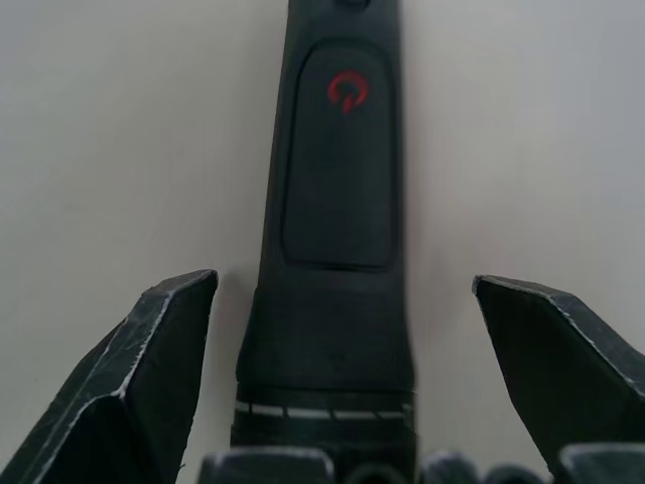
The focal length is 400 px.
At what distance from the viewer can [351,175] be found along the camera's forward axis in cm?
9.3

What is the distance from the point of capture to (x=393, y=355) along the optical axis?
0.081 metres

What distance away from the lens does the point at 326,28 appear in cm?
9.8

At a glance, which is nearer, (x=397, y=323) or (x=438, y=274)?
(x=397, y=323)

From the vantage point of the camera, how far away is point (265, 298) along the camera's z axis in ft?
0.286

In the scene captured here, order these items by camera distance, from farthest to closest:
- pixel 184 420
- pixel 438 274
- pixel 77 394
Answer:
pixel 438 274 > pixel 184 420 > pixel 77 394

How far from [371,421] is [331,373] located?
0.45 inches

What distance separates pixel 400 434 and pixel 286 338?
0.093 feet

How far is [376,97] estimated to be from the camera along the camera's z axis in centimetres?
9.9

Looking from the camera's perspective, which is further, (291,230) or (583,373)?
(291,230)

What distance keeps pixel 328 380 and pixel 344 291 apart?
18 mm

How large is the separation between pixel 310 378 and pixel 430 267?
0.152 feet

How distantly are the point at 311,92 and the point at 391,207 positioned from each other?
35 millimetres

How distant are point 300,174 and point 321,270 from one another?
2.3cm

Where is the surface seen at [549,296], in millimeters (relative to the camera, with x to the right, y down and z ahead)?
(42, 10, 75)

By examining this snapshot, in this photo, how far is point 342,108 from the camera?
3.83 inches

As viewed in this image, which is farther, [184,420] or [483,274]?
[483,274]

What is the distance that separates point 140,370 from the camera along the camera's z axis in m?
0.061

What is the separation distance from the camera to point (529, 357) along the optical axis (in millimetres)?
80

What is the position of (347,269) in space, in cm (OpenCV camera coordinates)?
(0.5, 0.5, 8.6)

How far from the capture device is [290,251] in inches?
3.50

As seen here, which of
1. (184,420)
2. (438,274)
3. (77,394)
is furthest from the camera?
(438,274)

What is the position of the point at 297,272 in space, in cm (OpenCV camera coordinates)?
(-0.6, 0.6, 8.7)
